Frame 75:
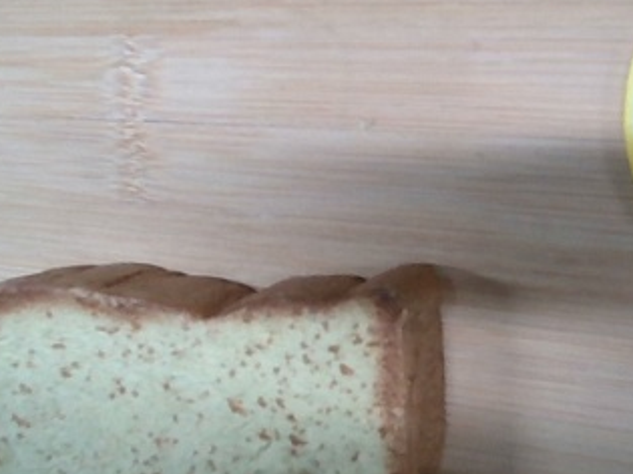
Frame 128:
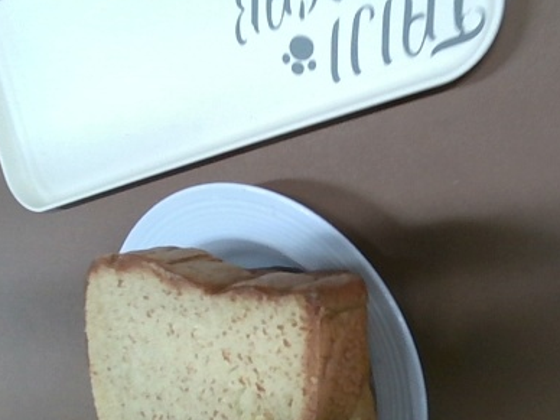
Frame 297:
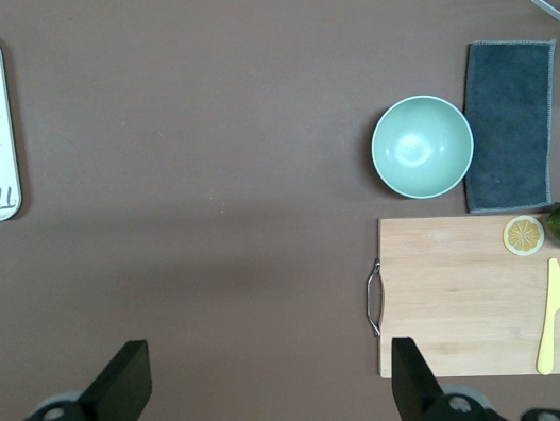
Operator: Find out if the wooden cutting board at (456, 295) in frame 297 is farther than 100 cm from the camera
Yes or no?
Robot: No.
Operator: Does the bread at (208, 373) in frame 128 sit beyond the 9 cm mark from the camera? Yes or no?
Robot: Yes.
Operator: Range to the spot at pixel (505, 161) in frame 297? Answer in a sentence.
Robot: It's about 56.8 cm away.
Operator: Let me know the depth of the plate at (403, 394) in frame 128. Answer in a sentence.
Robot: The plate at (403, 394) in frame 128 sits about 25.4 cm away.
